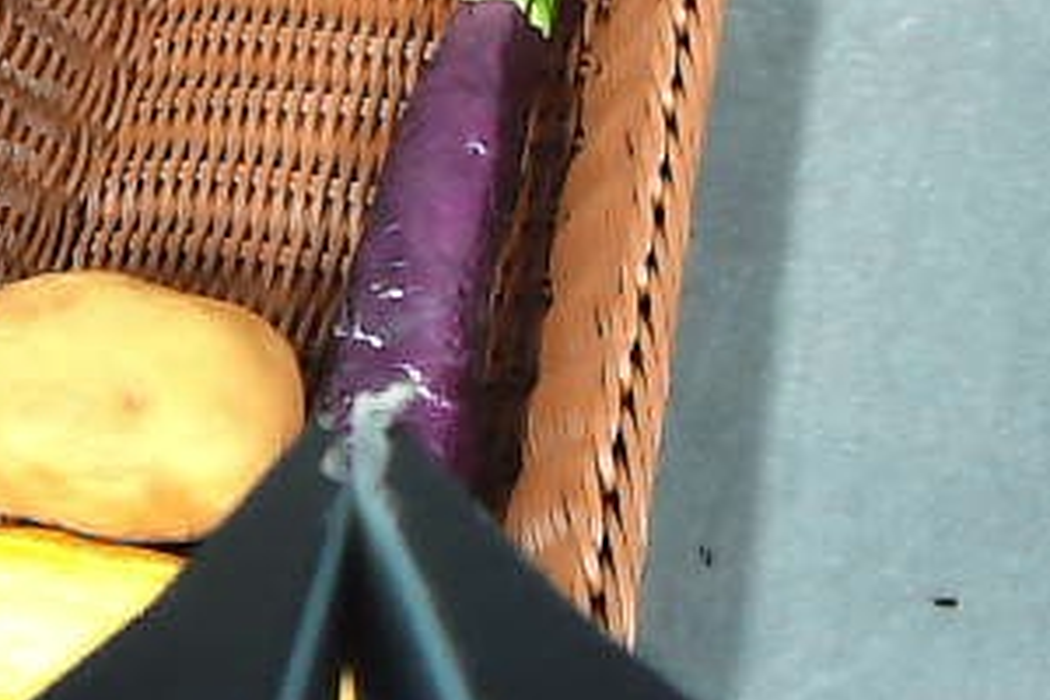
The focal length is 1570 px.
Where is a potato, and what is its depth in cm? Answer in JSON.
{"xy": [106, 404], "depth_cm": 33.1}
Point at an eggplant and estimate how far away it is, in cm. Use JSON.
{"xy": [442, 208], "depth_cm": 35.7}
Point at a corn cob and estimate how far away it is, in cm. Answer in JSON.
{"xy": [15, 614], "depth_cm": 33.4}
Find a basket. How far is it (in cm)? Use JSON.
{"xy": [645, 50], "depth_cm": 35.9}
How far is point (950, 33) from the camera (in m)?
0.41
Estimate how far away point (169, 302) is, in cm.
34.5
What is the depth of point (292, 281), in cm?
39.8
